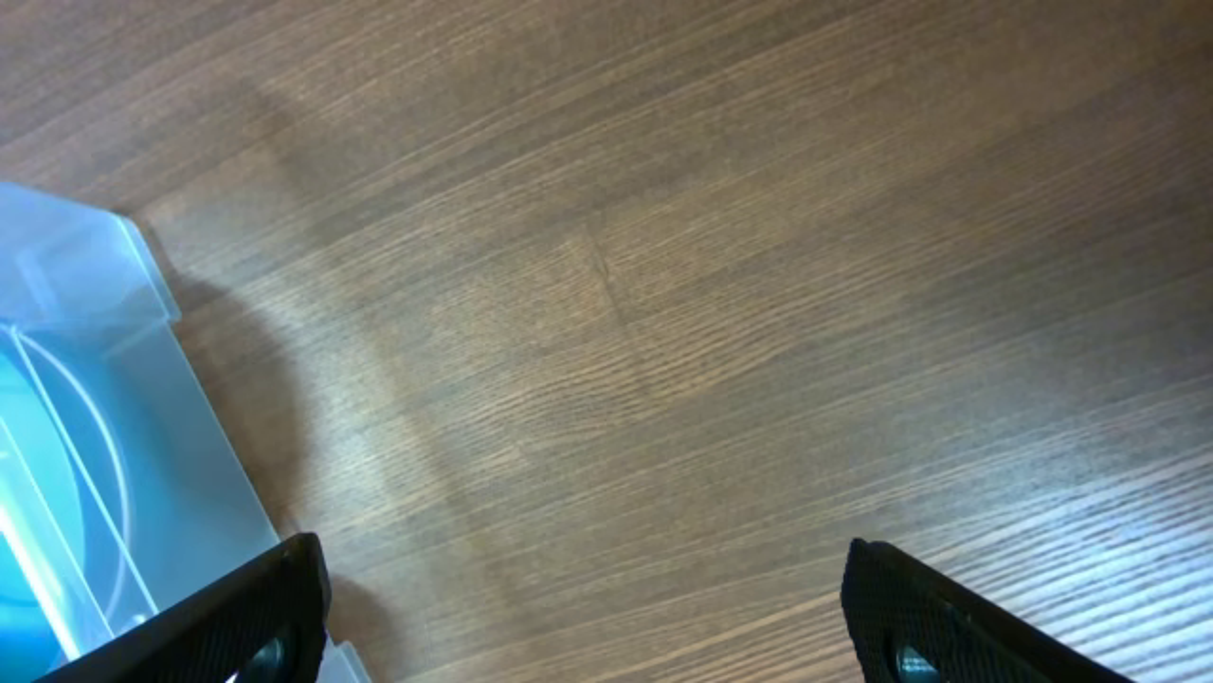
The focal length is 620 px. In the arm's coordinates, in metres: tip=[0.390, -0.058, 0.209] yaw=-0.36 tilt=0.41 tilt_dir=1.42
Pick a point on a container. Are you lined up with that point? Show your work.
Container: at (133, 515)
Going straight down, the gripper lands at: (640, 395)
Offset right in the picture ≈ -0.221 m
Offset up in the picture ≈ -0.051 m
Picture right, in the arm's axes = (cos(yaw), sin(yaw)) = (cos(-0.36), sin(-0.36)) = (0.936, -0.352)
Picture up, in the arm's axes = (-sin(yaw), cos(yaw)) = (0.352, 0.936)
Move = offset right × picture right + offset up × picture up = -0.221 × (0.936, -0.352) + (-0.051) × (0.352, 0.936) = (-0.225, 0.030) m
New position = tip + move = (0.390, -0.058) + (-0.225, 0.030) = (0.165, -0.028) m
Distance to move = √((-0.225)² + 0.030²) = 0.227 m
Lined up (within 0.02 m)? 0.227 ≥ 0.02, so no
